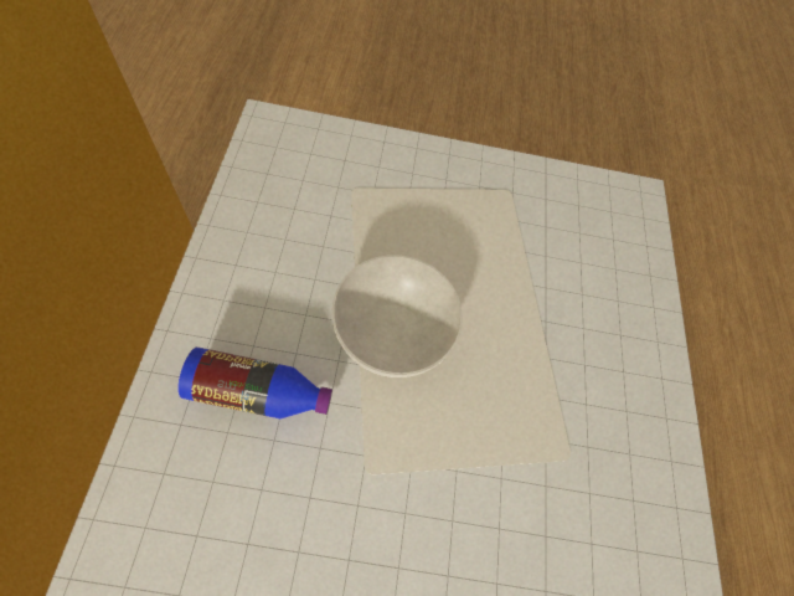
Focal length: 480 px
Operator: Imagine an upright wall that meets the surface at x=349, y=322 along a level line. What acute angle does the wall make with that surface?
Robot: approximately 45°
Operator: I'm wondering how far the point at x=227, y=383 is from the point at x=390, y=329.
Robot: approximately 21 centimetres
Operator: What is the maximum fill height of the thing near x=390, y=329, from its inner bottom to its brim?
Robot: approximately 6 centimetres
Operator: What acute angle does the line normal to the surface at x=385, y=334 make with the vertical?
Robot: approximately 0°
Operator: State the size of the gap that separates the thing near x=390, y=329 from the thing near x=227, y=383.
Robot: approximately 4 centimetres
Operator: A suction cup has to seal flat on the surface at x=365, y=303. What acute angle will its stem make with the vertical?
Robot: approximately 38°
